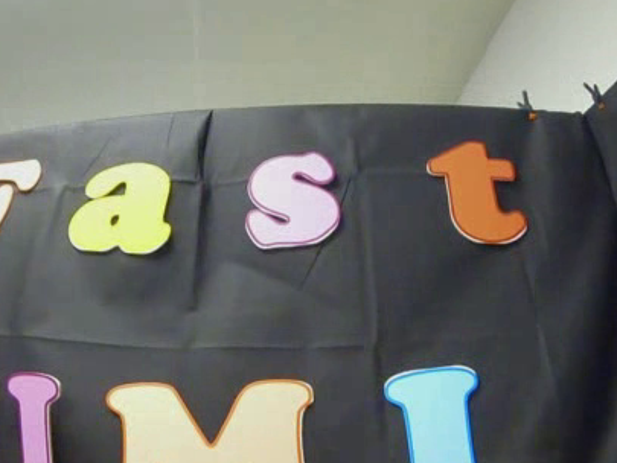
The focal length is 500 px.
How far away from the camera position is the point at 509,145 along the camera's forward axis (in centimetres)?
108.1

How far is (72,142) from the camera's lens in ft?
3.481

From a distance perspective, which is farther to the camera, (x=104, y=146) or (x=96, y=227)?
(x=104, y=146)

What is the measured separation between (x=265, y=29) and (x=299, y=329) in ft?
6.255

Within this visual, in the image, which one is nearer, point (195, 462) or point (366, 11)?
point (195, 462)

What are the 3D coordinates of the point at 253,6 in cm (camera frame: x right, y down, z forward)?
(-25.8, -120.2, 203.5)

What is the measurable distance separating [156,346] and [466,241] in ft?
2.045

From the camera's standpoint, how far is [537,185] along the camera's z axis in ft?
3.328

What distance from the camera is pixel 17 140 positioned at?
41.84 inches

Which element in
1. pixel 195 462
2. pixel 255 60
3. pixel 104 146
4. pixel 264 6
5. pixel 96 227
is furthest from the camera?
pixel 255 60

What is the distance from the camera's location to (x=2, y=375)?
687 mm

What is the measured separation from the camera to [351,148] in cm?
106.2

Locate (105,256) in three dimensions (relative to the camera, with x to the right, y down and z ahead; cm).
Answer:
(-38.9, 4.8, 86.9)

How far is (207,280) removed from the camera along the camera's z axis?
0.858 metres

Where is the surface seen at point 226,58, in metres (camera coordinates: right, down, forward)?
(-0.419, -1.011, 2.310)

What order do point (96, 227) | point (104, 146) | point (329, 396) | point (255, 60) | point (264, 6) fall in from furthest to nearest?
point (255, 60) > point (264, 6) > point (104, 146) > point (96, 227) > point (329, 396)

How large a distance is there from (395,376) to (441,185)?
18.82 inches

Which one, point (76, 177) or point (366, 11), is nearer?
point (76, 177)

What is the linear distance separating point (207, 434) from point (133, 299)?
0.304 metres

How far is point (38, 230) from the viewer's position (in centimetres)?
89.1

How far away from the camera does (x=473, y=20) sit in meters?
2.177

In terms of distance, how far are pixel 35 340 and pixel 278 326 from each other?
439 millimetres

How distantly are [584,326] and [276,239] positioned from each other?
62.4cm
